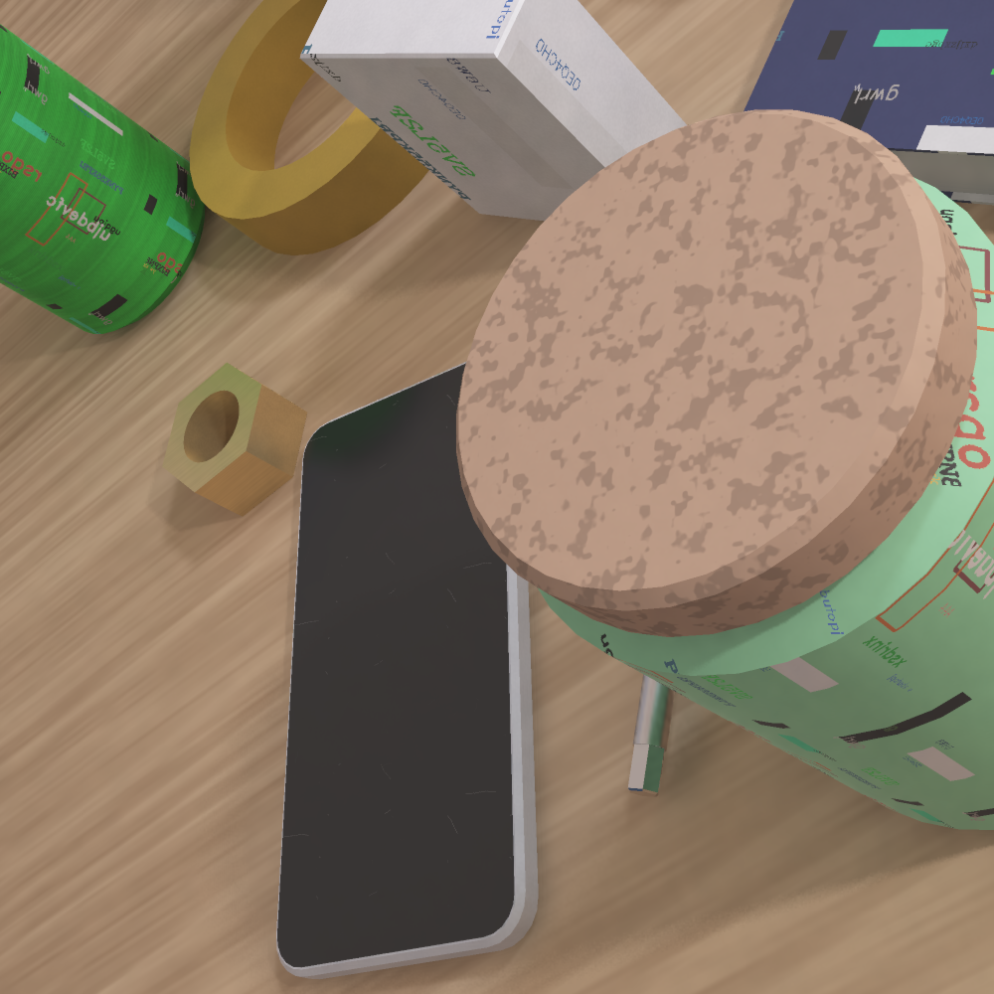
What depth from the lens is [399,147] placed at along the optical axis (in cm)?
43.6

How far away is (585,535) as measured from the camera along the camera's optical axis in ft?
0.60

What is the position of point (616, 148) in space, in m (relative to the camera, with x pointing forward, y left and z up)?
(0.348, -0.030, 0.087)

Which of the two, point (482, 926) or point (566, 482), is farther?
point (482, 926)

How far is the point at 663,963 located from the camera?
293 mm

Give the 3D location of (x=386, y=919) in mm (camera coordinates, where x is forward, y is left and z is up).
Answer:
(331, 26, -100)

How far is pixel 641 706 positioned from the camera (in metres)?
0.30

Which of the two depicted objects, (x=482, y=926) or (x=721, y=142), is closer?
(x=721, y=142)

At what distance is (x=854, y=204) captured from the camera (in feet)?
0.58

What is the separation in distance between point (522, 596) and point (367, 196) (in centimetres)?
16.0

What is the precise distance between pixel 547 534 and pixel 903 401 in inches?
1.96

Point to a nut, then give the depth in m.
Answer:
(250, 446), 0.415 m

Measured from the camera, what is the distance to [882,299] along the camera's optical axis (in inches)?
6.63

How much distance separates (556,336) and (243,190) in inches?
11.43

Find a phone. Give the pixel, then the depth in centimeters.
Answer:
[404,706], 35.4 centimeters

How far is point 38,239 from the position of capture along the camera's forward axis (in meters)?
0.47

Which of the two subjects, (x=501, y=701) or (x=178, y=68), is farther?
(x=178, y=68)

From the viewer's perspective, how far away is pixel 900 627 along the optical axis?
0.589ft

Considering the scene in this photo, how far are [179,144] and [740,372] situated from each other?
0.42m
